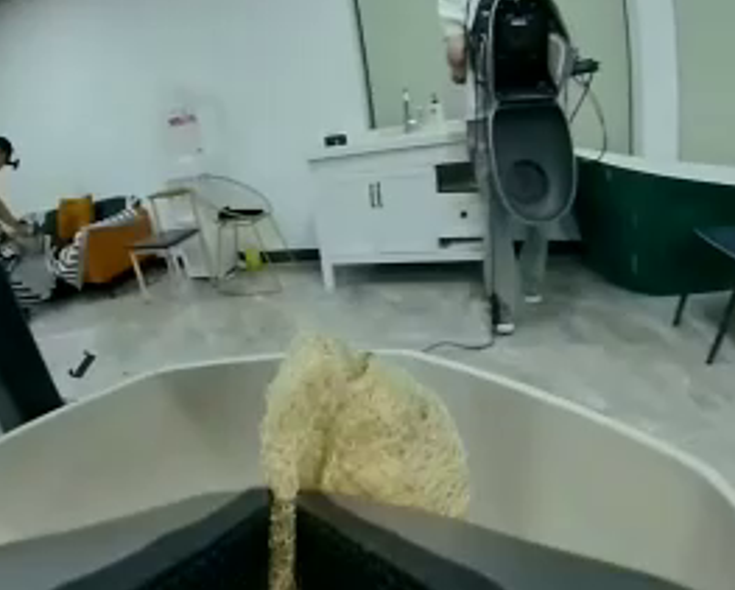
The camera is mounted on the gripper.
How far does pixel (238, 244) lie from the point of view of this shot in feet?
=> 9.3 feet
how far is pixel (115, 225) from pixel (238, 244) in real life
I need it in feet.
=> 3.2 feet
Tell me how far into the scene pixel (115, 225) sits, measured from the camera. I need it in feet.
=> 9.0 feet
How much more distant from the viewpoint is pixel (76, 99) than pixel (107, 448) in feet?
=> 8.1 feet
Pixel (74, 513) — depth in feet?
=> 0.5 feet
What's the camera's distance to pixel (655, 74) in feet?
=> 6.4 feet
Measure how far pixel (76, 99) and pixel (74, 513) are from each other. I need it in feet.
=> 12.0 feet
